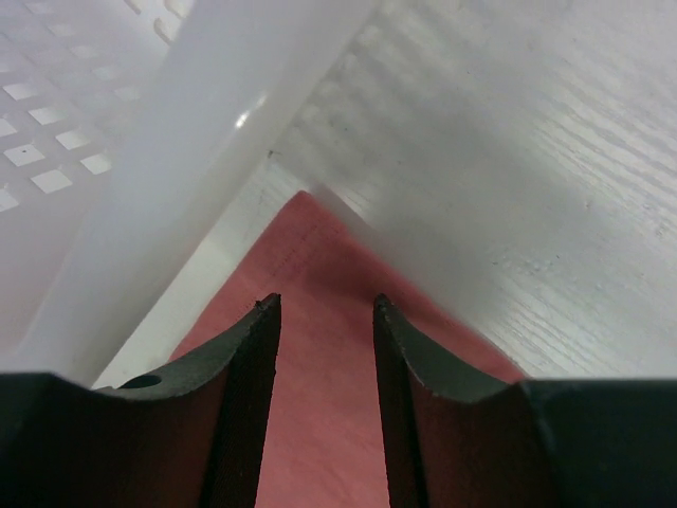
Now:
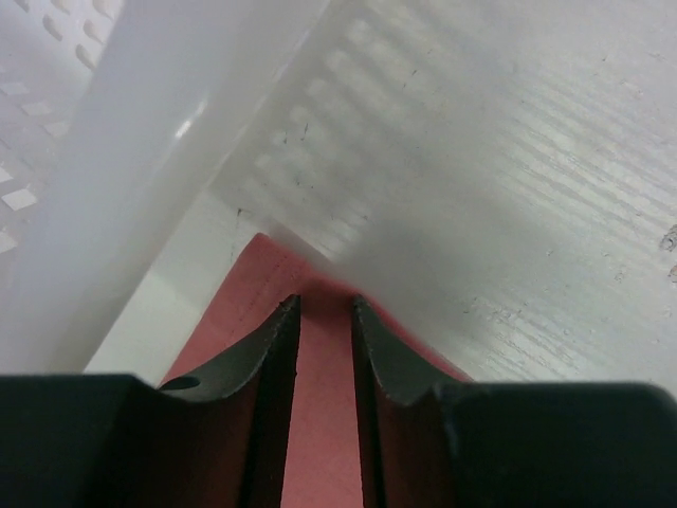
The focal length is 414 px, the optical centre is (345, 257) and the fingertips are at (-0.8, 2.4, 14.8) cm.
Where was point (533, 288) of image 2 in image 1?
[566, 242]
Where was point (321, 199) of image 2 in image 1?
[364, 156]
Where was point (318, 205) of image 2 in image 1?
[361, 163]
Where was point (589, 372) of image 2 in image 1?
[619, 328]
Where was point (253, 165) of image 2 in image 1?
[300, 118]
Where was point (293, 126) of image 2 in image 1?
[344, 76]
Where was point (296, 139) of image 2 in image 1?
[346, 90]
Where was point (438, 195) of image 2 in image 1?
[478, 147]
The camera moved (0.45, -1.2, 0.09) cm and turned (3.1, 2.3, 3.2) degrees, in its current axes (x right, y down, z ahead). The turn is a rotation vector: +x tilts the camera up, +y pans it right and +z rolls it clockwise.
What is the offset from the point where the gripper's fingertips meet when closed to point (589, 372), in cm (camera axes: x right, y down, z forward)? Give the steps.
Match in image 1: (619, 328)
Lens distortion: small
With the camera's turn undone = (619, 328) rotated by (-3.1, -2.3, -3.2) degrees = (602, 334)
Disparity in y = 334 - 372 = -38 px
Pixels from centre = 334 - 257 = 77 px
Depth = (focal length · move down - pixels from centre · move ahead) / disparity = (414 · (-1.2) - 77 · 0.09) / (-38) = (-496.8 - 6.93) / (-38) = -503.73 / (-38) = 13.3 cm
Right of the camera ≈ 8.0 cm
Down from the camera ≈ 3.7 cm
From the fingertips = (right, down, depth) - fingertips = (8.0, 3.7, 13.3) - (-0.8, 2.4, 14.8) = (8.8, 1.3, -1.5) cm
Between the fingers? no
